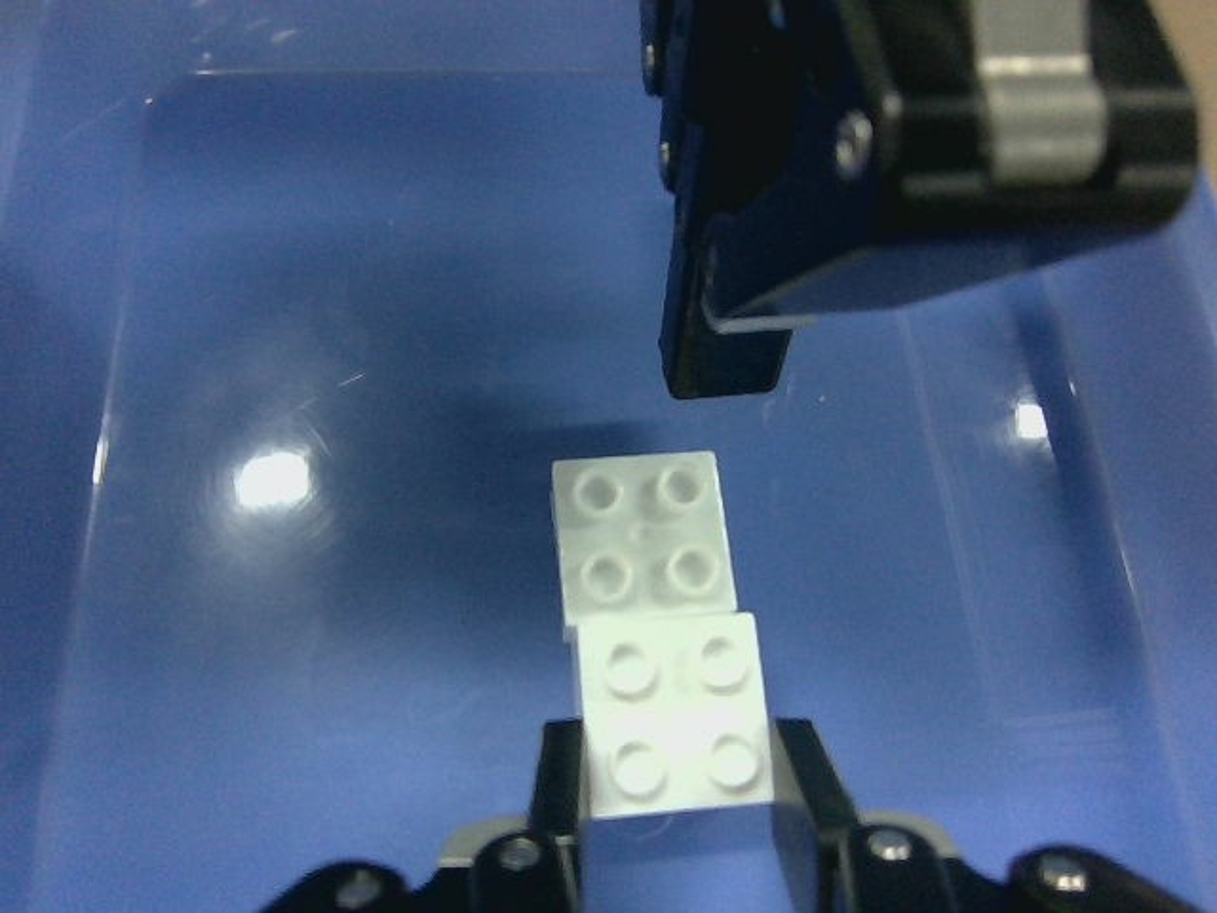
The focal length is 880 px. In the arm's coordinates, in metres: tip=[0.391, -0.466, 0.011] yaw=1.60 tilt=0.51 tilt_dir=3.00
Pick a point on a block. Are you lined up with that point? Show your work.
Block: at (670, 685)
Spot straight below the gripper: (677, 775)
Gap right in the picture ≈ -0.003 m
Gap up in the picture ≈ 0.013 m
Picture right, in the arm's axes = (cos(yaw), sin(yaw)) = (cos(1.60), sin(1.60)) = (-0.029, 1.000)
Picture up, in the arm's axes = (-sin(yaw), cos(yaw)) = (-1.000, -0.029)
Move = gap right × picture right + gap up × picture up = -0.003 × (-0.029, 1.000) + 0.013 × (-1.000, -0.029) = (-0.013, -0.003) m
New position = tip + move = (0.391, -0.466) + (-0.013, -0.003) = (0.378, -0.469) m
Length of the move = √((-0.013)² + (-0.003)²) = 0.013 m
Lined up (within 0.02 m)? 0.013 < 0.02, so yes
